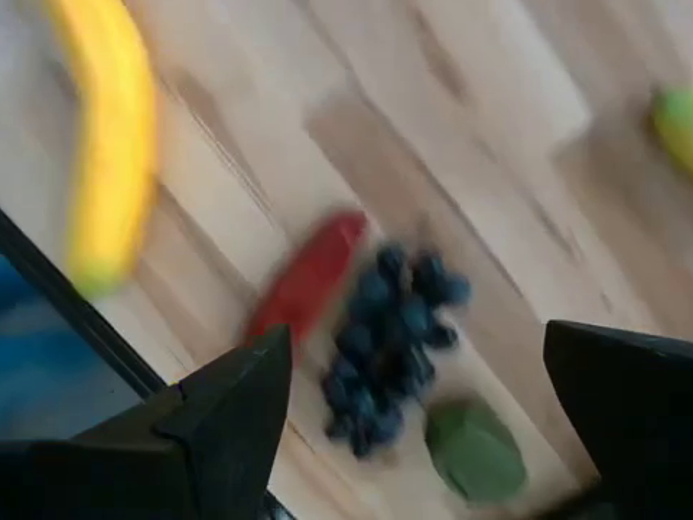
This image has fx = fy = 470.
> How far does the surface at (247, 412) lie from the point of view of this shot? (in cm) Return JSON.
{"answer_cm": 8}
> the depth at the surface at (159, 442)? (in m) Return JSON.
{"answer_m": 0.06}
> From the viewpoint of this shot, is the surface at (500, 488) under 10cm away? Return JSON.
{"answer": false}
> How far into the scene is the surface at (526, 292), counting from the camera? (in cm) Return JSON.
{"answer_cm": 28}
